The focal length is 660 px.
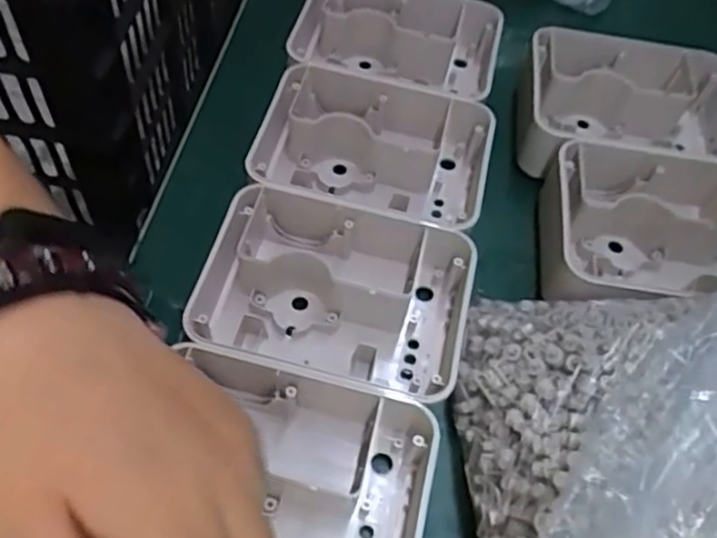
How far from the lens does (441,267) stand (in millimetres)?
358

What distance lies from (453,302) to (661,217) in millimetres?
123

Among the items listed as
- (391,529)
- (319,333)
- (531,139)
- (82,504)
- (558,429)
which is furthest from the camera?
(531,139)

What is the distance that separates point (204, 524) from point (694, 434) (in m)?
0.152

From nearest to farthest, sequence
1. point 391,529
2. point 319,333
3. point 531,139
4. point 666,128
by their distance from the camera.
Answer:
point 391,529 → point 319,333 → point 531,139 → point 666,128

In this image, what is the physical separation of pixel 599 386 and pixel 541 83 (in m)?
0.242

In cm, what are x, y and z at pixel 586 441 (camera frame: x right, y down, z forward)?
(8.5, 6.5, 24.9)

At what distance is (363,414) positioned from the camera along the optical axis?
1.037ft

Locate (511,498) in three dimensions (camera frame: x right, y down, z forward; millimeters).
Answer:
(62, 93, 267)

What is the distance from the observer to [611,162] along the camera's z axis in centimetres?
39.2

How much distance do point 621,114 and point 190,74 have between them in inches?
17.20

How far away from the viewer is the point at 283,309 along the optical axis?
13.81 inches

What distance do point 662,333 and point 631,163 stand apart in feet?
0.523

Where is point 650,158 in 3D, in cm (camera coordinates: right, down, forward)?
(16.6, -6.3, 38.5)

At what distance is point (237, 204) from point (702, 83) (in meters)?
0.324

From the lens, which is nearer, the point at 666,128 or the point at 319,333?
the point at 319,333

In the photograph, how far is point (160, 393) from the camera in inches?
7.53

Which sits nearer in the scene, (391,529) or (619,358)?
(619,358)

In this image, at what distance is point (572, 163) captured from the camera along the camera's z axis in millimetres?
385

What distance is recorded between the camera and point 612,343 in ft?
0.886

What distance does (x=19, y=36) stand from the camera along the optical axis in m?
0.414

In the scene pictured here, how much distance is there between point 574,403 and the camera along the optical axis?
0.265 metres
